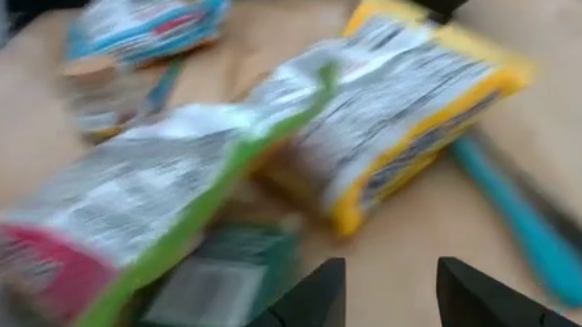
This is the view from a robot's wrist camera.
(1) If a robot that mixes up left and right were told to grab the one on the left in this view, which of the green packet seen at x=100, y=231 or the yellow ramen packet seen at x=423, y=74 would it grab?
Solution: the yellow ramen packet
(2) If the yellow ramen packet seen at x=423, y=74 drifted to the right in the image and the green packet seen at x=100, y=231 didn't move, would the two get closer horizontally?
Solution: no
(3) Sorting the green packet seen at x=100, y=231 and the yellow ramen packet seen at x=423, y=74 by pixel row counted from the top, largest first, which ends up first in the list: the yellow ramen packet seen at x=423, y=74 or the green packet seen at x=100, y=231?
Solution: the green packet
(4) Towing the green packet seen at x=100, y=231 and the yellow ramen packet seen at x=423, y=74 away from the lens together, is the green packet seen at x=100, y=231 the trailing one?
Solution: yes
(5) Would the green packet seen at x=100, y=231 lead if the yellow ramen packet seen at x=423, y=74 and the green packet seen at x=100, y=231 got reeled in toward the camera together?
Solution: yes
